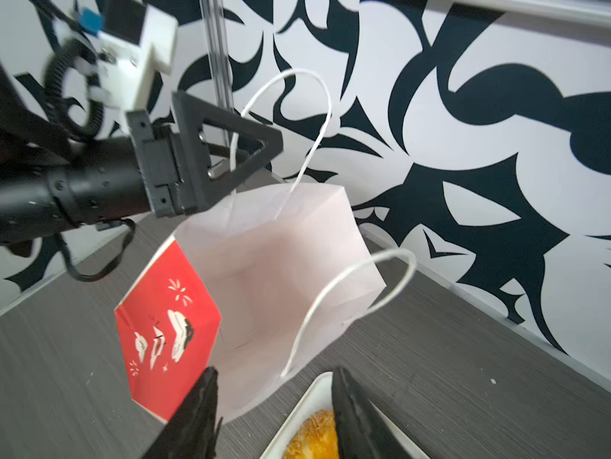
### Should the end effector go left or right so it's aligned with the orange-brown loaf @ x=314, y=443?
right

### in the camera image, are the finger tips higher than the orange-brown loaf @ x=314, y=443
yes

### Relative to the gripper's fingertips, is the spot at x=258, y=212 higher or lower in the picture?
higher

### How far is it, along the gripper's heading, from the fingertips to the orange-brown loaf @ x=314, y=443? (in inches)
4

